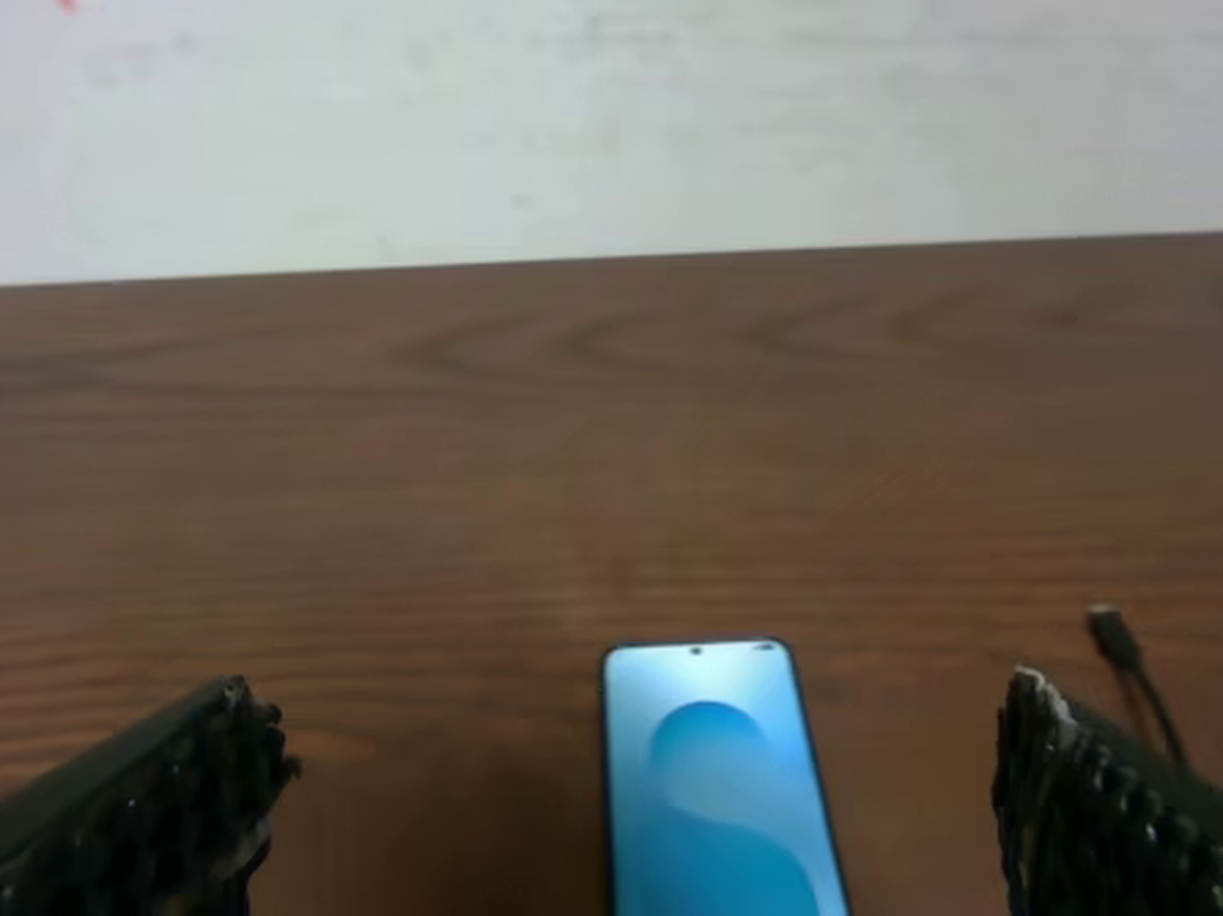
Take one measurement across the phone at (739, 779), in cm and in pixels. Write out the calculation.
Physical size ≈ 7.3 cm
Edge pixels: (606, 787), (817, 775)
Size in the image = √((817 - 606)² + (787 - 775)²) = 211 px
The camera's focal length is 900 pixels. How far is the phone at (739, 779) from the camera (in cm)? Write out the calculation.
Distance from the camera = focal length × physical size / size in the image = 900 × 7.3 / 211 = 31.1 cm
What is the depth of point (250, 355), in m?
0.500
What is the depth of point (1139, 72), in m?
0.581
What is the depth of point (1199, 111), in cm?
60.6
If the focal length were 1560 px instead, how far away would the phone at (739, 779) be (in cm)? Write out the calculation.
Distance from the camera = focal length × physical size / size in the image = 1560 × 7.3 / 211 = 54.0 cm
